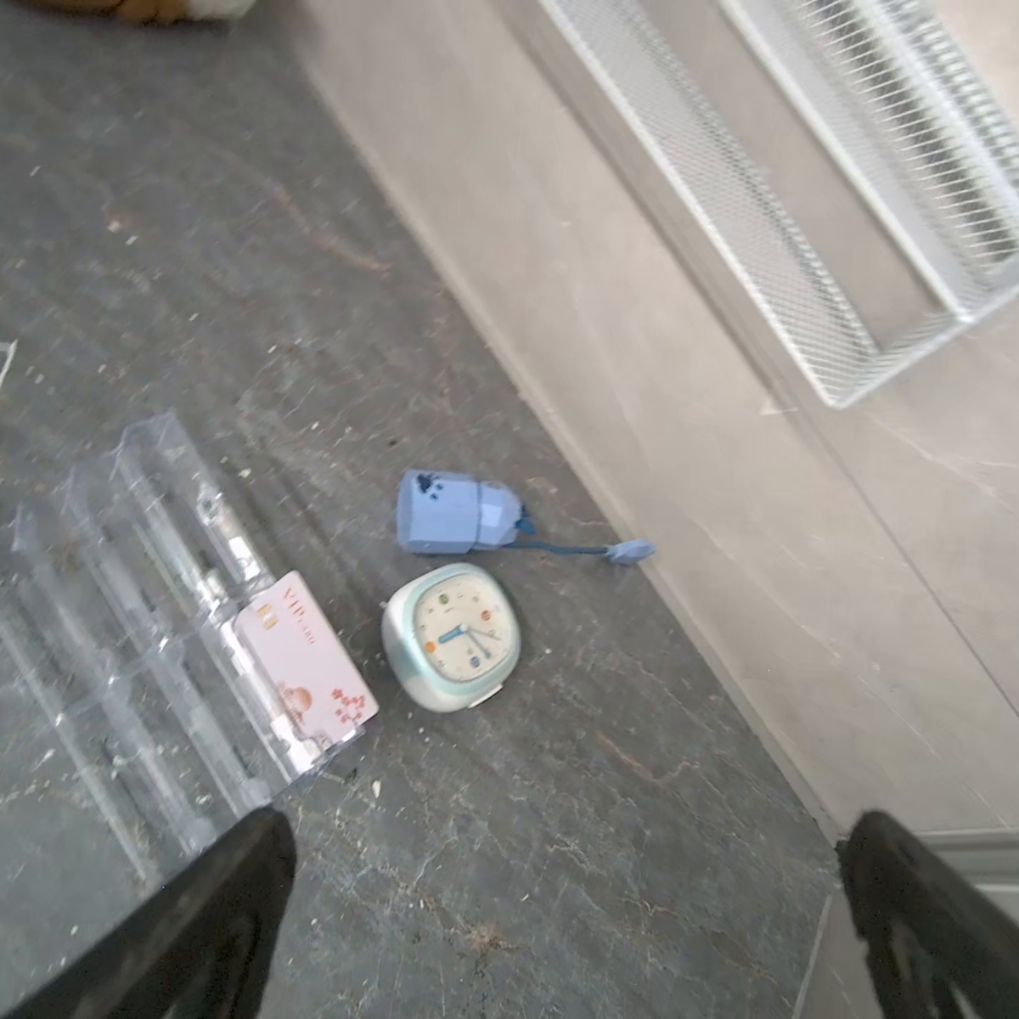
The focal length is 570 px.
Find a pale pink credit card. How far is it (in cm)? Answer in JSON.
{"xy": [283, 627], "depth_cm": 31.2}
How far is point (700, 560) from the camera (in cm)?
61.9
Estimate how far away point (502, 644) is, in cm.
45.5
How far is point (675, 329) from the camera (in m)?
0.536
